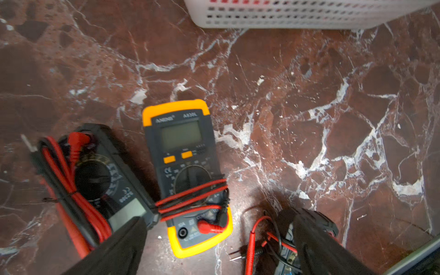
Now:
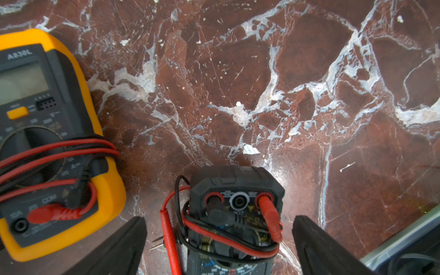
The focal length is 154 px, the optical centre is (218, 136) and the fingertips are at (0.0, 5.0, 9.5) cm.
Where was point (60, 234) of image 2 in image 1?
[204, 241]
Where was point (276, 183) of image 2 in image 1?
[335, 226]
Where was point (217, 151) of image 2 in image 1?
[283, 193]
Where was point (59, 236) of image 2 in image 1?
[203, 243]
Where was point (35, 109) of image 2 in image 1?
[196, 153]
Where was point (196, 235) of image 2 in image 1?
[287, 254]
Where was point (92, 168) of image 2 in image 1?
[226, 199]
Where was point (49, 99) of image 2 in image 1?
[203, 147]
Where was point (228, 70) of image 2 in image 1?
[296, 138]
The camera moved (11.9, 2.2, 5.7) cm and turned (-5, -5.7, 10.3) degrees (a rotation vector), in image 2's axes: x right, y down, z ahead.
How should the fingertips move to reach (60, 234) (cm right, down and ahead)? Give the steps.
In image 1: (204, 241)
Lens distortion: small
Without the rotation = (204, 241) rotated by (5, 5.7, -10.3) degrees = (236, 222)
Parallax in x = 236 − 60 = 176 px
Pixels from centre = 236 − 218 = 18 px
Depth = (focal length × move right − pixels from centre × move ahead) ÷ parallax = (154 × 11.9 − 18 × 5.7) ÷ 176 = (1832.6 − 102.6) ÷ 176 = 1730 ÷ 176 = 9.8 cm
Right of the camera ≈ -10.1 cm
Down from the camera ≈ 5.8 cm
Offset = (right, down, depth) − fingertips = (-10.1, 5.8, 9.8) − (0.0, 5.0, 9.5) = (-10.1, 0.8, 0.3) cm
Is that point where the fingertips would close? no
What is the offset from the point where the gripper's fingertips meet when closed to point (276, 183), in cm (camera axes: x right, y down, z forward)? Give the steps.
In image 1: (335, 226)
Lens distortion: small
Without the rotation = (335, 226) rotated by (5, 5.7, -10.3) degrees = (370, 192)
Parallax in x = 370 − 276 = 94 px
Pixels from centre = 370 − 218 = 152 px
Depth = (focal length × move right − pixels from centre × move ahead) ÷ parallax = (154 × 11.9 − 152 × 5.7) ÷ 94 = (1832.6 − 866.4) ÷ 94 = 966.2 ÷ 94 = 10.3 cm
Right of the camera ≈ 3.8 cm
Down from the camera ≈ 2.9 cm
Offset = (right, down, depth) − fingertips = (3.8, 2.9, 10.3) − (0.0, 5.0, 9.5) = (3.8, -2.1, 0.8) cm
Is that point where the fingertips would close? no
